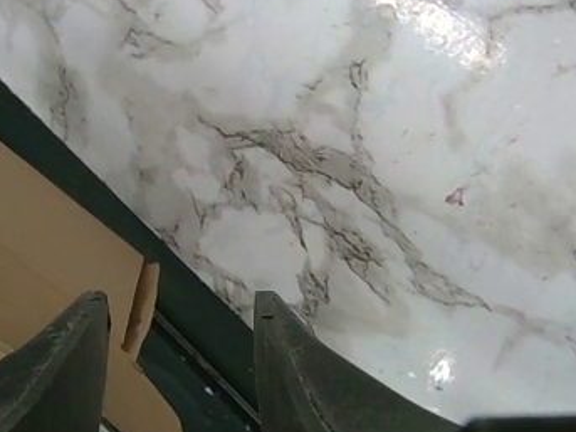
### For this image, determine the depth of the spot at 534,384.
The spot at 534,384 sits about 11.1 inches away.

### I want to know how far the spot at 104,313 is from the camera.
Close to 5.2 inches.

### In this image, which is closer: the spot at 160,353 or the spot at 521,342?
The spot at 521,342 is closer to the camera.

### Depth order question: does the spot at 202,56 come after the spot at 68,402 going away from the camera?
yes

